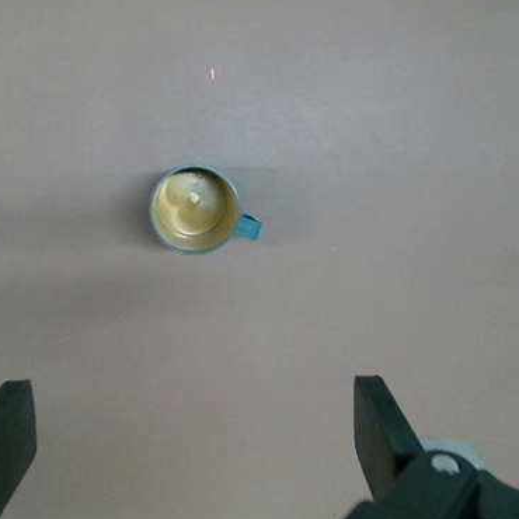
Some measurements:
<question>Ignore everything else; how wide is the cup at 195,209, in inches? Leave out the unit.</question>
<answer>3.6</answer>
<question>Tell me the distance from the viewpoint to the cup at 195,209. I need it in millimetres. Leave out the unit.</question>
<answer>578</answer>
